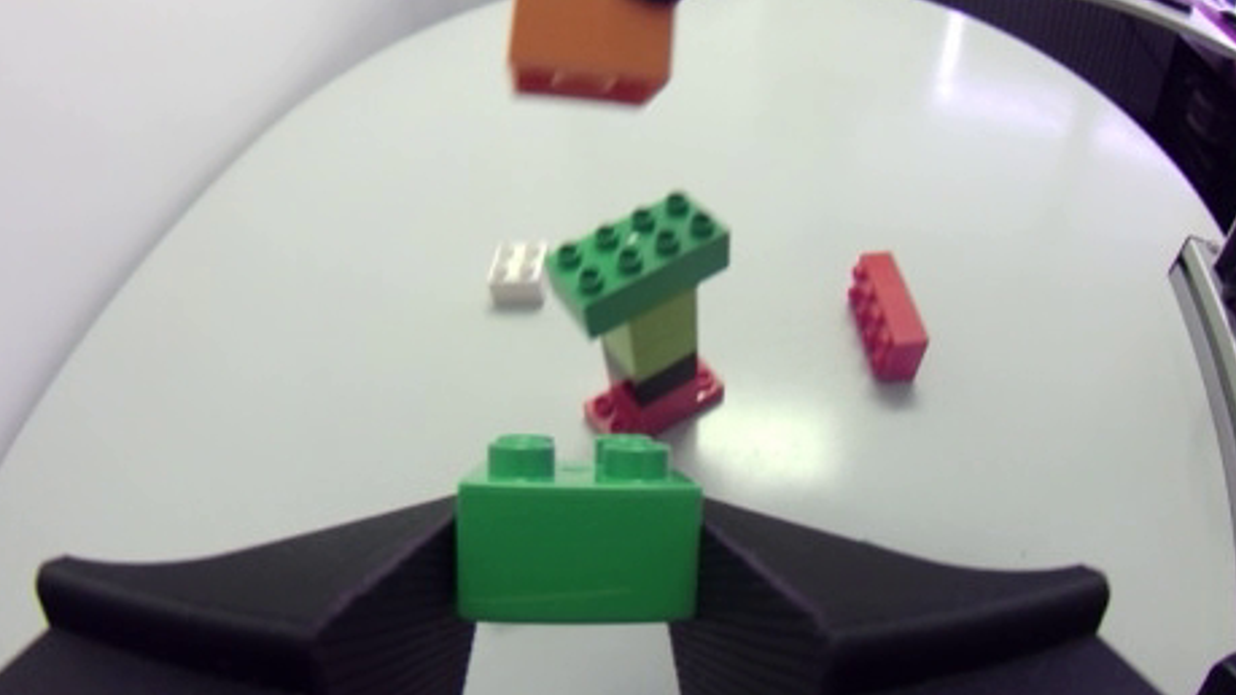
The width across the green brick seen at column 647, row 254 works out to 3 cm.
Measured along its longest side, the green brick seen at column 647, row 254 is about 6 cm.
